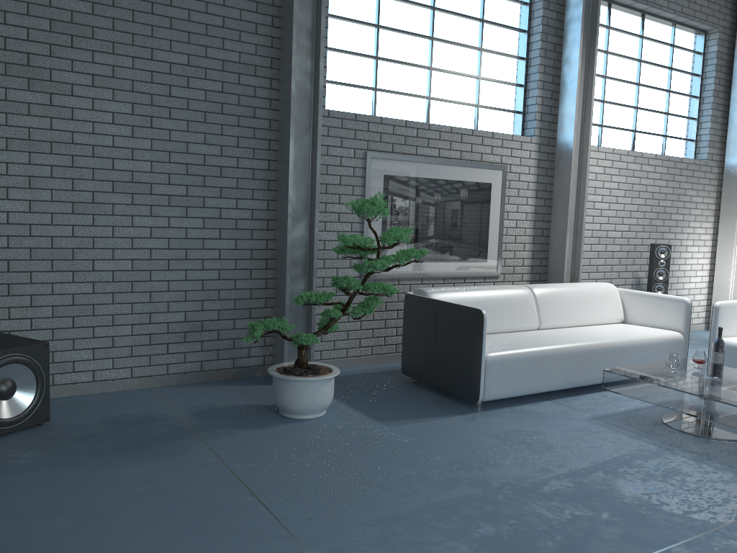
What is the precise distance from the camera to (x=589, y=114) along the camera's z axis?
5892 mm

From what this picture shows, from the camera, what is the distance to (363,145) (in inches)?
197

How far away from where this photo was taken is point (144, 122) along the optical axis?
163 inches

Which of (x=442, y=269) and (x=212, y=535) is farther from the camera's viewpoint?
(x=442, y=269)

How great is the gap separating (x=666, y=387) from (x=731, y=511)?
1019 mm

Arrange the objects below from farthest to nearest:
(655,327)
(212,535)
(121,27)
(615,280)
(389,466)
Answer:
(615,280)
(655,327)
(121,27)
(389,466)
(212,535)

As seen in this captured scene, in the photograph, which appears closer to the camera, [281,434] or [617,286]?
[281,434]

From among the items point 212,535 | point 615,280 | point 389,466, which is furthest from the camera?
point 615,280

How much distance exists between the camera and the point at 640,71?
6.91m

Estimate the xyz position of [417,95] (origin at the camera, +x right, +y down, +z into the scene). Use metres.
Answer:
(0.41, -1.54, 5.43)

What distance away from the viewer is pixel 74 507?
258cm

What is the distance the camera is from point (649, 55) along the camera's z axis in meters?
6.99

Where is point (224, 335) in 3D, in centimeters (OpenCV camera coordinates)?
(-103, 42, 457)

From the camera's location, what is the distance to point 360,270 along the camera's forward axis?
3.67 meters

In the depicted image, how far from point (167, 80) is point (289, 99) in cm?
80

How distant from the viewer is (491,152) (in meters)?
5.70

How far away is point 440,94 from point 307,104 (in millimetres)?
1569

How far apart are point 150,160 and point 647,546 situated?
139 inches

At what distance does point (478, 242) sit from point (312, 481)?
329 centimetres

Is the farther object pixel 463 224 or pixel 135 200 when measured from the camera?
pixel 463 224

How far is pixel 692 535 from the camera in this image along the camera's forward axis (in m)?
2.55

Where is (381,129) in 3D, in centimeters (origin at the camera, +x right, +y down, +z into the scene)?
(11, -117, 508)

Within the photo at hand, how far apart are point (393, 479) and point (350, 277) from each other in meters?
1.17
